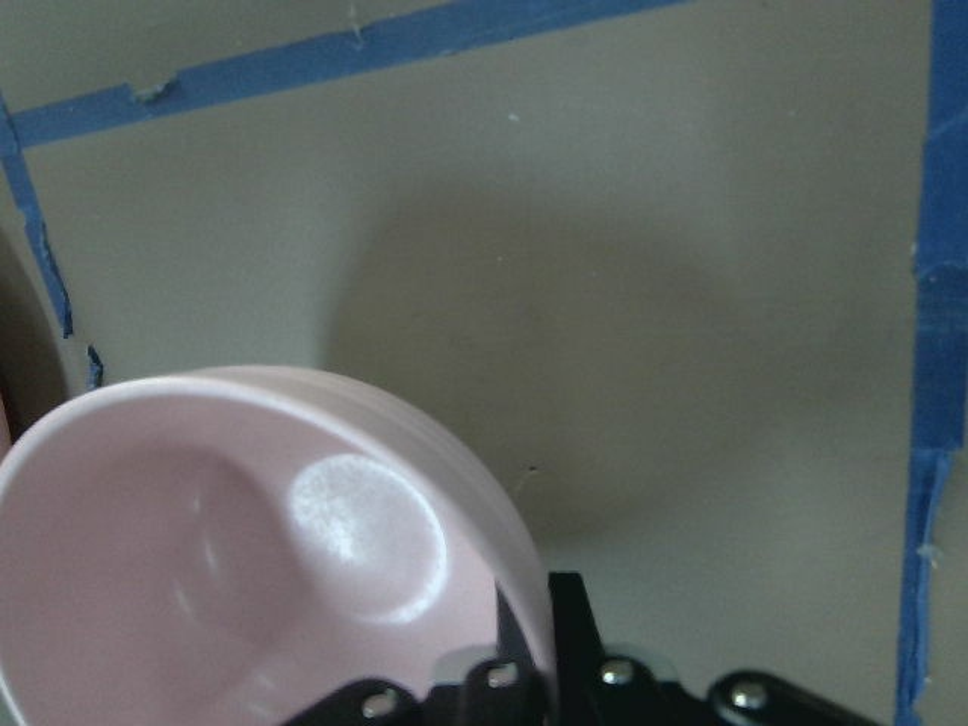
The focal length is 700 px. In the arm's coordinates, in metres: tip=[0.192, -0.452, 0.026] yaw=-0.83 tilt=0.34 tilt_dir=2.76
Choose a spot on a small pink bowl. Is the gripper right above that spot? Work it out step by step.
Small pink bowl: pixel (233, 543)
Where the gripper would land: (567, 551)
Gap right in the image ≈ -0.081 m
Gap up in the image ≈ 0.008 m
Image right, in the arm's axes = (cos(yaw), sin(yaw)) = (cos(-0.83), sin(-0.83)) = (0.675, -0.738)
Image up, in the arm's axes = (-sin(yaw), cos(yaw)) = (0.738, 0.675)
Move = gap right × image right + gap up × image up = -0.081 × (0.675, -0.738) + 0.008 × (0.738, 0.675) = (-0.049, 0.065) m
Goal = tip + move = (0.192, -0.452) + (-0.049, 0.065) = (0.143, -0.387) m
Distance to move = √((-0.049)² + 0.065²) = 0.081 m
Lined up (within 0.02 m)? 0.081 ≥ 0.02, so no
